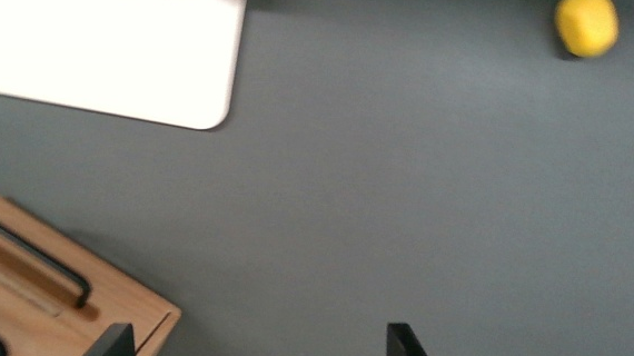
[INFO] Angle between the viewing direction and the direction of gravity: 8 deg
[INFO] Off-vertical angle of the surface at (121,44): 89 deg
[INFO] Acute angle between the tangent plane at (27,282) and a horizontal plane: 89 deg
